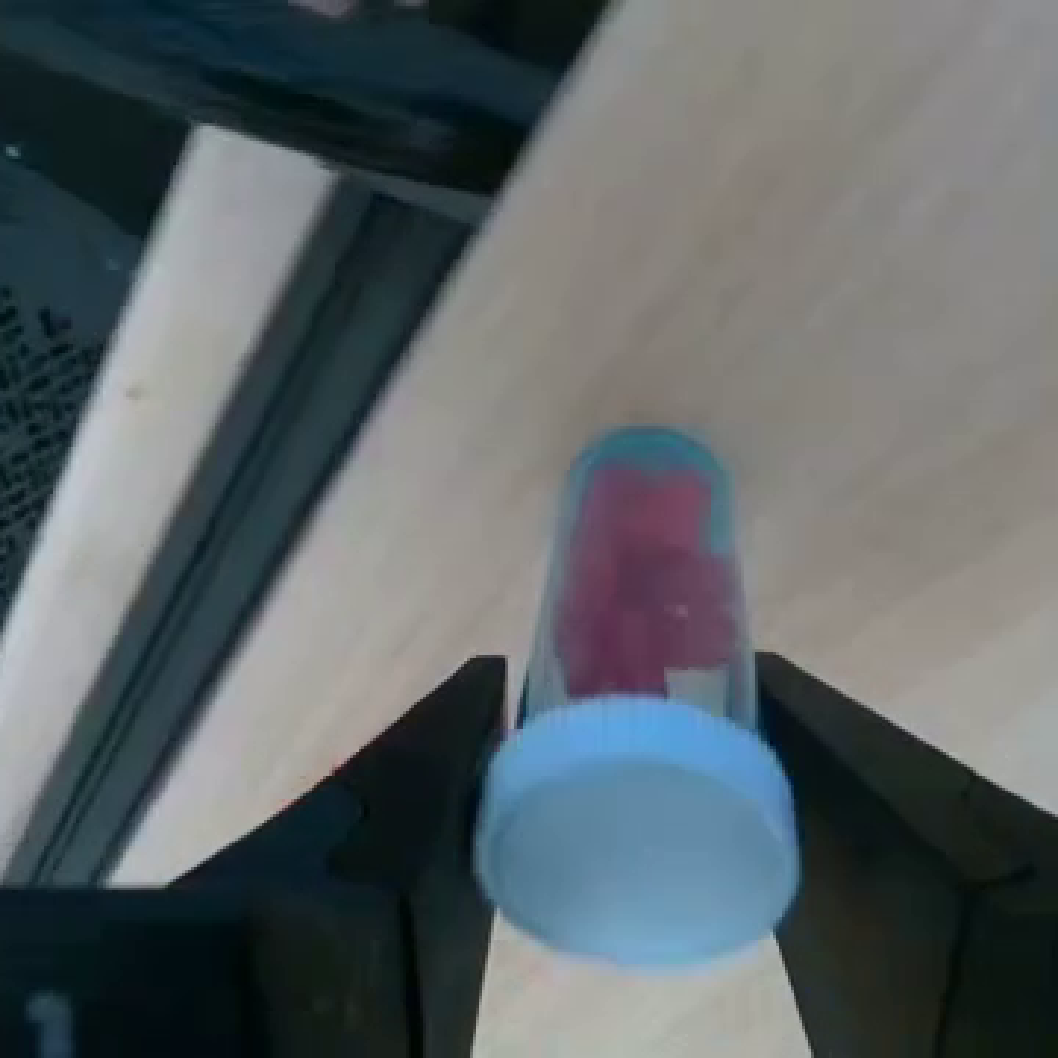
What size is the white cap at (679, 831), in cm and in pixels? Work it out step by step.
Actual size ≈ 2.5 cm
Opposite edges: (477, 831), (794, 831)
Size in pixels = 794 - 477 = 317 px
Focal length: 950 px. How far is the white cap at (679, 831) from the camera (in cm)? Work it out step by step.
Depth = focal length × actual size / size in pixels = 950 × 2.5 / 317 = 7.5 cm
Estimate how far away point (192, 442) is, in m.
0.176
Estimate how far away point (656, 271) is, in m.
0.111
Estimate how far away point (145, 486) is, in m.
0.183
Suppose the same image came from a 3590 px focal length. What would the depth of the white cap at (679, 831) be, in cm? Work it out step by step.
Depth = focal length × actual size / size in pixels = 3590 × 2.5 / 317 = 28.3 cm
